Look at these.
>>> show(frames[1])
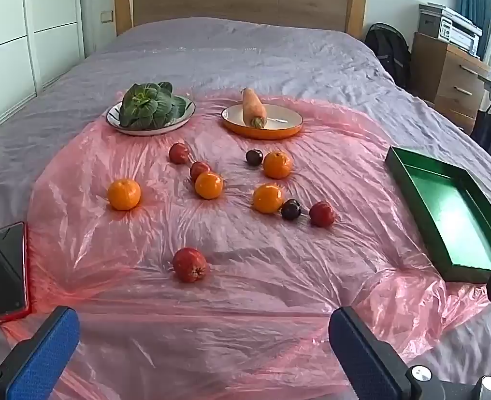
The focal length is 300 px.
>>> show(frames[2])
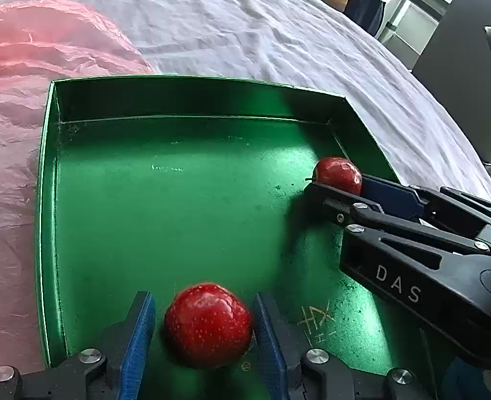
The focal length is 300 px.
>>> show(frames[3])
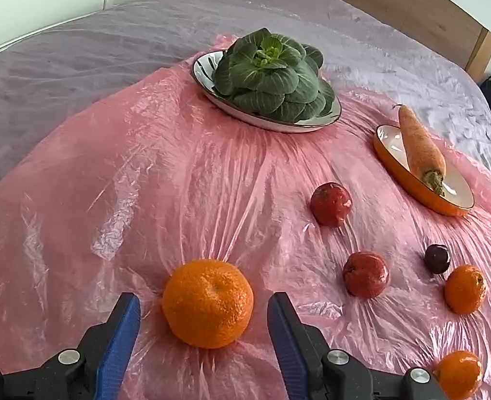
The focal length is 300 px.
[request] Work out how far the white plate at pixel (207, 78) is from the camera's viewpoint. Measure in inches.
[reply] 12.9
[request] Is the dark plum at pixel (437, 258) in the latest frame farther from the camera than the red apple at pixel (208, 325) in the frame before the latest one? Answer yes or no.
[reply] Yes.
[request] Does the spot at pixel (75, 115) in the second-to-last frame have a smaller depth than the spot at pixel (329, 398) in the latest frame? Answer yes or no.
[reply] No.
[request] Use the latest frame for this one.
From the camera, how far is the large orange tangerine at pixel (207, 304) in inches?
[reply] 4.9
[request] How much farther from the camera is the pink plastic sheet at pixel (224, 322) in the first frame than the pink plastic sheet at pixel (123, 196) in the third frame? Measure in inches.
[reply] 3.7
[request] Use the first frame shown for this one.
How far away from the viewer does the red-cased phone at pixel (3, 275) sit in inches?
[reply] 10.2
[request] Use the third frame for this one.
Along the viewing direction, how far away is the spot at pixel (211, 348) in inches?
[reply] 5.1
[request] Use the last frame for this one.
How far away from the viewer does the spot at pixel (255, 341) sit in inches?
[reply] 5.6
